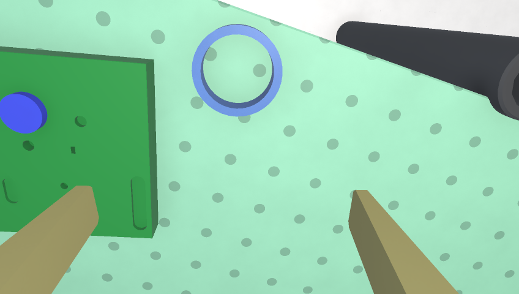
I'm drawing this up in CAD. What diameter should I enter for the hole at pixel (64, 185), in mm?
8 mm
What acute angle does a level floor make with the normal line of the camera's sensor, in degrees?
68°
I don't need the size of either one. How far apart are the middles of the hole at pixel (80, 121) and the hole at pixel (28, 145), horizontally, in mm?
65 mm
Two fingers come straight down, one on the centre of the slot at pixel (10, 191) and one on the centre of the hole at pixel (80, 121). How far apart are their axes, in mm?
123 mm
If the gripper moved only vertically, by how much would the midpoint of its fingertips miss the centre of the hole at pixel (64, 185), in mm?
232 mm
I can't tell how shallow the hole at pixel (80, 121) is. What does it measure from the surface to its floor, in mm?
6 mm
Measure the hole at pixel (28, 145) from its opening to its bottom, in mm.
12 mm
